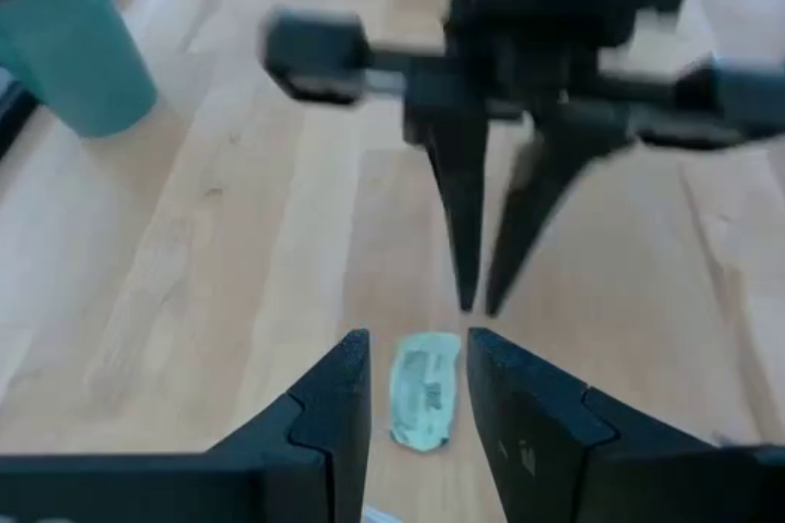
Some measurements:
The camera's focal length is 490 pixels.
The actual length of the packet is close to 2 inches.
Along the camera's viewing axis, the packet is 9 inches out.
